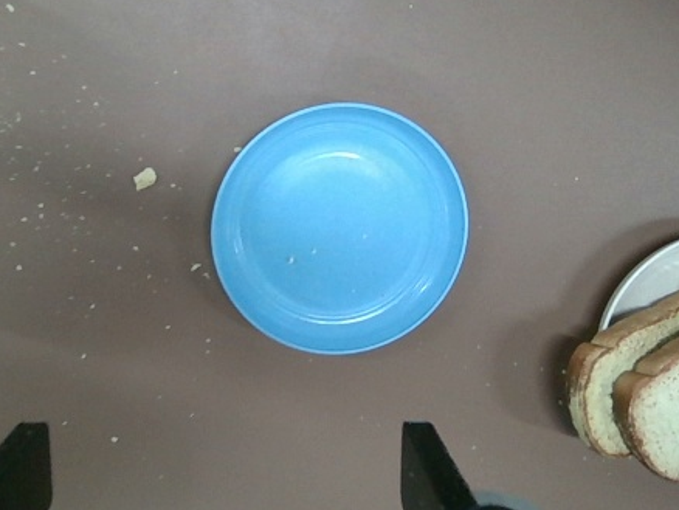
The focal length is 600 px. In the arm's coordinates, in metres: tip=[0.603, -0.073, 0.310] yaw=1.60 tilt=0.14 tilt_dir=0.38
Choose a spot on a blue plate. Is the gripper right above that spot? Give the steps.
Blue plate: pixel (341, 210)
Spot straight below the gripper: (232, 202)
Offset right in the image ≈ 0.086 m
Offset up in the image ≈ -0.011 m
Image right, in the arm's axes = (cos(yaw), sin(yaw)) = (cos(1.60), sin(1.60)) = (-0.029, 1.000)
Image up, in the arm's axes = (-sin(yaw), cos(yaw)) = (-1.000, -0.029)
Move = offset right * image right + offset up * image up = 0.086 * (-0.029, 1.000) + (-0.011) * (-1.000, -0.029) = (0.009, 0.086) m
Goal = tip + move = (0.603, -0.073) + (0.009, 0.086) = (0.612, 0.013) m
Length of the move = sqrt(0.009^2 + 0.086^2) = 0.086 m
Lined up (within 0.02 m)? 0.086 >= 0.02, so no
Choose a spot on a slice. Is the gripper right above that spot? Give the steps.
Slice: pixel (613, 352)
Spot straight below the gripper: (232, 202)
Offset right in the image ≈ 0.293 m
Offset up in the image ≈ -0.122 m
Image right, in the arm's axes = (cos(yaw), sin(yaw)) = (cos(1.60), sin(1.60)) = (-0.029, 1.000)
Image up, in the arm's axes = (-sin(yaw), cos(yaw)) = (-1.000, -0.029)
Move = offset right * image right + offset up * image up = 0.293 * (-0.029, 1.000) + (-0.122) * (-1.000, -0.029) = (0.114, 0.297) m
Goal = tip + move = (0.603, -0.073) + (0.114, 0.297) = (0.717, 0.224) m
Length of the move = sqrt(0.114^2 + 0.297^2) = 0.318 m
Lined up (within 0.02 m)? 0.318 >= 0.02, so no
